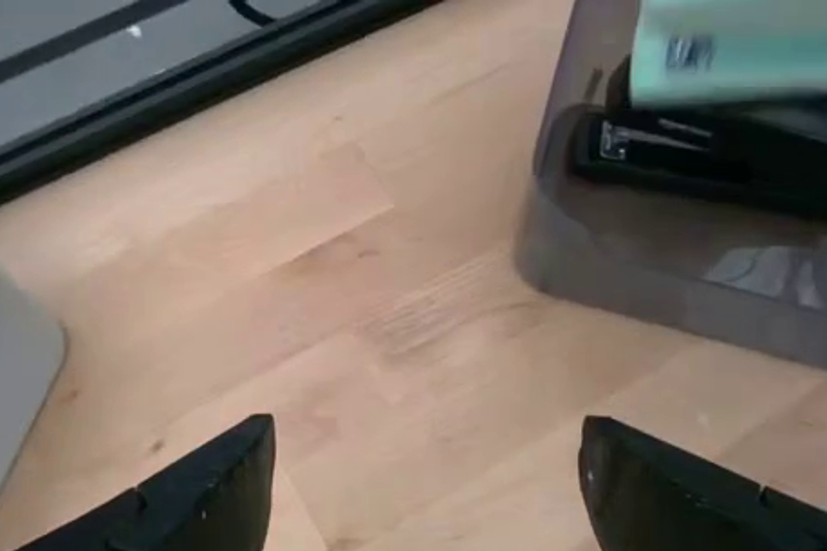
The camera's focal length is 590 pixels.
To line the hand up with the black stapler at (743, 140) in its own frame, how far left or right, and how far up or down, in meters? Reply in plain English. To center the black stapler at (743, 140) on the tool axis, the gripper moves 0.16 m to the right and 0.05 m up.
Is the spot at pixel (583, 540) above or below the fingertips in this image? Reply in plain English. In the image, the spot at pixel (583, 540) is below the fingertips.
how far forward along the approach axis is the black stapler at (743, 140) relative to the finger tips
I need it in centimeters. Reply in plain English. Counting only the direction the gripper points, the black stapler at (743, 140) is ahead of the jaw tips by 18 cm.
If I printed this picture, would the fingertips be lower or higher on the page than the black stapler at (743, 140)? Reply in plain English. The fingertips are lower in the picture.
